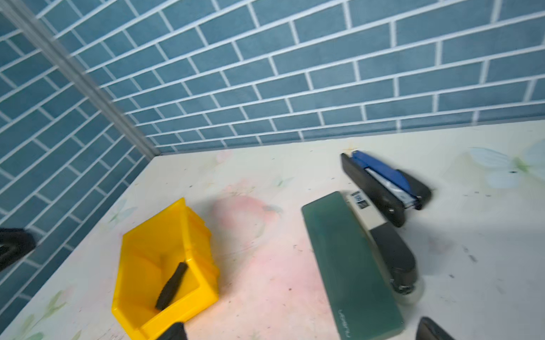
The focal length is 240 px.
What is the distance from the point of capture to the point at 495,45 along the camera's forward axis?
32.2 cm

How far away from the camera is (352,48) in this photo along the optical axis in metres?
0.41

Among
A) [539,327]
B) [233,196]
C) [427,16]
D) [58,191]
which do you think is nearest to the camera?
[539,327]

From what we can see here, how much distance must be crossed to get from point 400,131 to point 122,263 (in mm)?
537

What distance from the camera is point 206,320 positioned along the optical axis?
345 mm

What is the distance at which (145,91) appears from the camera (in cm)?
68.6

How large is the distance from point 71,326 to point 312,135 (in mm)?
594

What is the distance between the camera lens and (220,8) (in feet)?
1.49

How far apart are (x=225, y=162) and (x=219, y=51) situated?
238 millimetres

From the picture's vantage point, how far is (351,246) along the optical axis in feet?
0.98

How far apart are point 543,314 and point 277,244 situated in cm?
31.7

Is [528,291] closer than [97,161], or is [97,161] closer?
[528,291]

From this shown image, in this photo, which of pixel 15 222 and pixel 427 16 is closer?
pixel 427 16

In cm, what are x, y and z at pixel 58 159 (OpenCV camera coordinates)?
(-54.9, -2.0, 68.7)

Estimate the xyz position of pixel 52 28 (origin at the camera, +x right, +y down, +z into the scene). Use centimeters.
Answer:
(-50.9, -30.6, 65.1)

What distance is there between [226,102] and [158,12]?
7.60 inches

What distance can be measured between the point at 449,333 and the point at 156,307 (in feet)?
1.31

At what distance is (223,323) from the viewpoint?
0.33 metres

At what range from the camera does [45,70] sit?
678 millimetres

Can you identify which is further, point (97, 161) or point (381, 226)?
point (97, 161)

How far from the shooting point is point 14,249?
283 millimetres

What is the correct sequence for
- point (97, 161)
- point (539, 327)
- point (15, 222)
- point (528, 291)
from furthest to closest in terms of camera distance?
point (97, 161)
point (15, 222)
point (528, 291)
point (539, 327)

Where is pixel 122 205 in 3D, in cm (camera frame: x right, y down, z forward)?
(-41.0, 9.7, 70.1)
